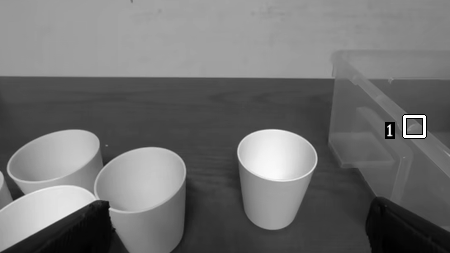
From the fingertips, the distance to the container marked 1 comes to 18.6 cm.
